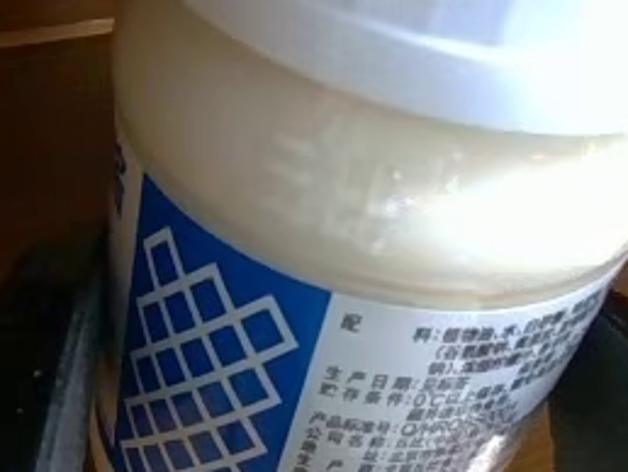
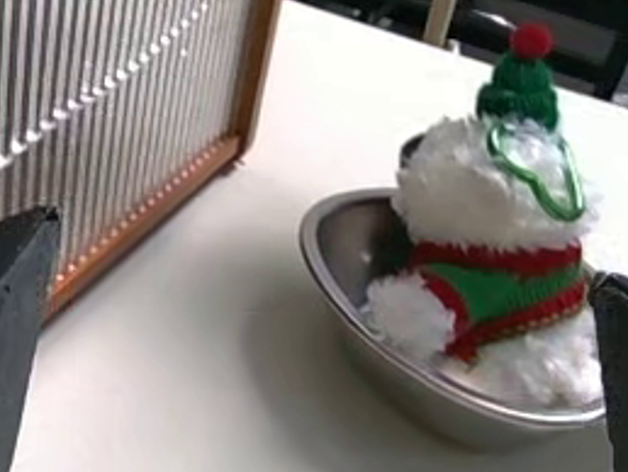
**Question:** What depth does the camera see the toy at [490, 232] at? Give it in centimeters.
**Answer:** about 33.7 centimetres

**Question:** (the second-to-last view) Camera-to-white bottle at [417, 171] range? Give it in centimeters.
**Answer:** about 7.0 centimetres

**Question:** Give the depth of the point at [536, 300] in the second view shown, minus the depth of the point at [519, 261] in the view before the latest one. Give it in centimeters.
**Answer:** 27.2 centimetres

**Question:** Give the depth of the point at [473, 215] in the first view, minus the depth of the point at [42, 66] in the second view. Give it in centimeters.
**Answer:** -19.5 centimetres

